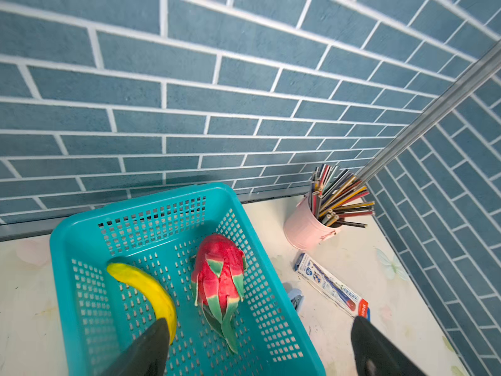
Query: Would you say the yellow banana or the dragon fruit at (217, 276) is farther from the gripper's fingertips?
Result: yellow banana
Query: Which way — left or right — should the gripper slide to line up with the teal basket at (148, 231)?
Result: left
Query: Is a 0.5 m forward movement of the gripper going to undershoot the teal basket at (148, 231) with the fingertips? Return a boolean.
Result: false
